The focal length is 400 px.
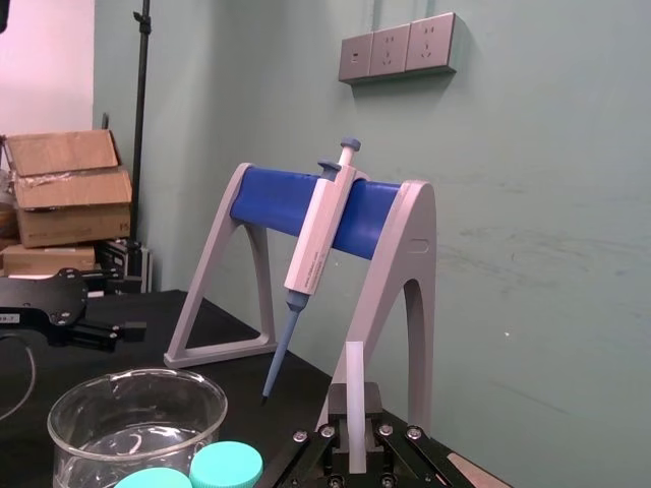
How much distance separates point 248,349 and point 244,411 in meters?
0.142

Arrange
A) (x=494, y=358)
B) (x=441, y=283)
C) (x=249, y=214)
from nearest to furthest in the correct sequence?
(x=249, y=214)
(x=494, y=358)
(x=441, y=283)

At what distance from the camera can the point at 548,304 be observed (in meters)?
0.615

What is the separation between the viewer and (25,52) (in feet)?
6.739

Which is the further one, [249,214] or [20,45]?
[20,45]

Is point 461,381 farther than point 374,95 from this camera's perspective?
No

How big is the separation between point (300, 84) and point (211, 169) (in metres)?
0.488

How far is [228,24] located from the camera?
124.0cm

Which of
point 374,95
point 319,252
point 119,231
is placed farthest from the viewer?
point 119,231

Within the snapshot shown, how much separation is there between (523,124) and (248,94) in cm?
80.9

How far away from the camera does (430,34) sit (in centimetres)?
70.5

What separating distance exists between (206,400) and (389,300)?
0.495ft

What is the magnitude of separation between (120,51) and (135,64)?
9.05 inches

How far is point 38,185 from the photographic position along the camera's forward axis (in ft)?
4.906

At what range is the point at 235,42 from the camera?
47.79 inches

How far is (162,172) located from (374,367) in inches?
48.53

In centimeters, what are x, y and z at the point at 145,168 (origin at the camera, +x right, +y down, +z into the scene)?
(-80.3, -36.0, 174.4)

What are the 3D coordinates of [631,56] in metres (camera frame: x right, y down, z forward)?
(0.406, -0.262, 0.536)

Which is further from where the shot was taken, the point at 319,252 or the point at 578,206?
the point at 578,206

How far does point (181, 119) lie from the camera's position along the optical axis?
148.8 cm

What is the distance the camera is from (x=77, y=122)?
226.4 centimetres

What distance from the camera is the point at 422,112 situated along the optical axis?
2.505 ft

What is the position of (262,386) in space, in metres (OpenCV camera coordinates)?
(-0.084, 0.172, 0.503)
